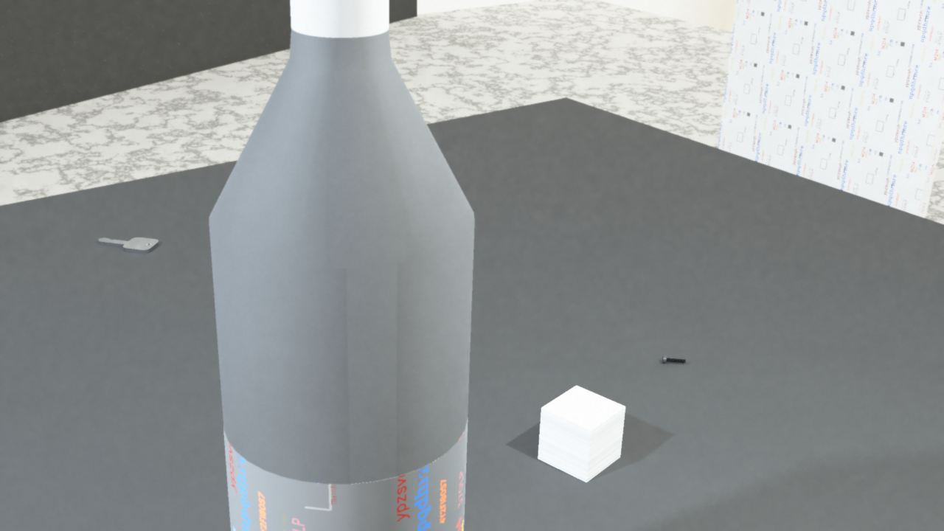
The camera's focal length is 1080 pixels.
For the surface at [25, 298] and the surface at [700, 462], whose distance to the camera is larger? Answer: The surface at [25, 298].
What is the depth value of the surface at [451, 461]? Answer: About 37.8 cm.
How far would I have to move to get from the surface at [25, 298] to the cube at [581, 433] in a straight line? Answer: About 45.2 cm.
